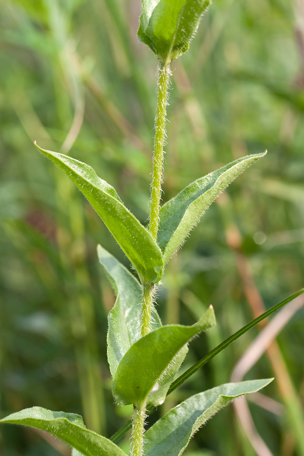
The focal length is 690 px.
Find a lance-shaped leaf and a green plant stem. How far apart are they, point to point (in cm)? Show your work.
Lance-shaped leaf: at (115, 217), depth ≈ 24.2 cm
Green plant stem: at (158, 148), depth ≈ 24.8 cm
Gap in the image plane ≈ 2.9 cm
Depth gap = 24.8 − 24.2 = 0.6 cm
Straight-line distance = √(gap in the image plane² + depth gap²) = √(2.9² + 0.6²) = 3.0 cm
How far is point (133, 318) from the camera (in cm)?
28.8
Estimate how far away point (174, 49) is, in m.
0.26
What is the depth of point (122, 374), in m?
0.25
